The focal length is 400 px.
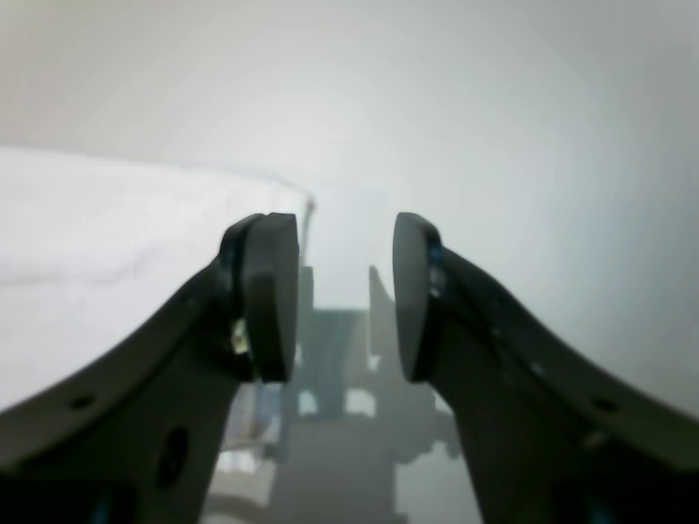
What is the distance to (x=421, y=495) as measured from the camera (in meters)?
0.219

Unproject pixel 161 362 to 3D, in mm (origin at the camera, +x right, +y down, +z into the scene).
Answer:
(-30, 16, 66)

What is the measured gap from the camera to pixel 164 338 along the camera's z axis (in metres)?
0.072

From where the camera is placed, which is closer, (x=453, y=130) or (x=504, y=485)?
(x=504, y=485)

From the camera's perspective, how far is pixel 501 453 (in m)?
0.068

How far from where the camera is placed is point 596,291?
8.50 inches

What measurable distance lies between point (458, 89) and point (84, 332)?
235 mm

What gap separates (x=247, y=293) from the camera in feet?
0.276

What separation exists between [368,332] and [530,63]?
170mm

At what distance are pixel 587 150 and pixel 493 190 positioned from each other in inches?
2.23

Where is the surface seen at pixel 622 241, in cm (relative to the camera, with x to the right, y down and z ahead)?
(15.2, -1.2, 21.5)

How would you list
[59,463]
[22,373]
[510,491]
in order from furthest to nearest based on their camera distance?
[22,373]
[510,491]
[59,463]

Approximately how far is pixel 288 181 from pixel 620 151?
0.598ft

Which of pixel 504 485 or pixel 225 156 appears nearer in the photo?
pixel 504 485

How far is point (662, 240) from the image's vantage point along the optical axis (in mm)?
214

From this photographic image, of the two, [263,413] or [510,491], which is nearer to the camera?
[510,491]

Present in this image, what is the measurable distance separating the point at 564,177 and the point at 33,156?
279mm

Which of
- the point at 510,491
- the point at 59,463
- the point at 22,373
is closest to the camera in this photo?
the point at 59,463

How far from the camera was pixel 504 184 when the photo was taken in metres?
0.214

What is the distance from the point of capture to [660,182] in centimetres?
21.3

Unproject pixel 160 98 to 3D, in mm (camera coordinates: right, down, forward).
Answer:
(-98, -85, 210)

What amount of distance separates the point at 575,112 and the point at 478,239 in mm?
87

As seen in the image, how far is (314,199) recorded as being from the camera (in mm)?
214
